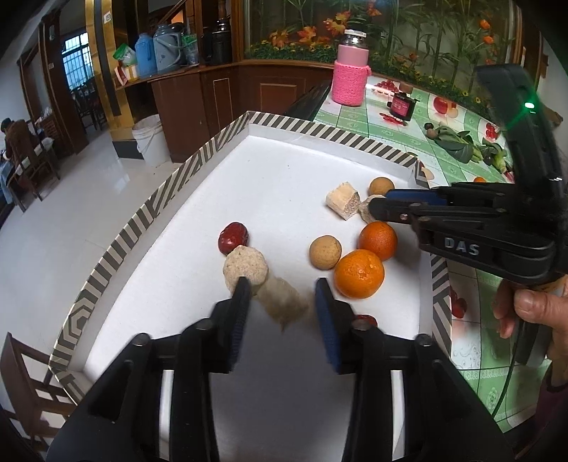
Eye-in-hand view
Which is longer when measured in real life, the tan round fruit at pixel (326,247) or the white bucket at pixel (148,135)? The white bucket
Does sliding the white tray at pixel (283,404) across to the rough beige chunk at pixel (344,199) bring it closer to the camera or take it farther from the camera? Farther
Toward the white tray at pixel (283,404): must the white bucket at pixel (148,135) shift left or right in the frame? Right
